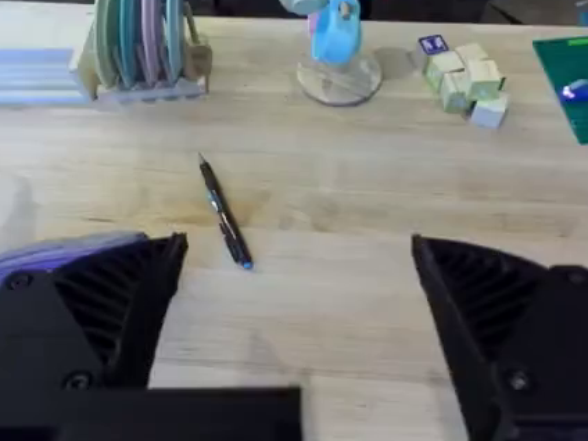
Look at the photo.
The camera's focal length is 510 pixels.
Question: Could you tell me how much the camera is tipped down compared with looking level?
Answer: ~61 deg

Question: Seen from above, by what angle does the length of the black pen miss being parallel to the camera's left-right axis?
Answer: ~66 deg

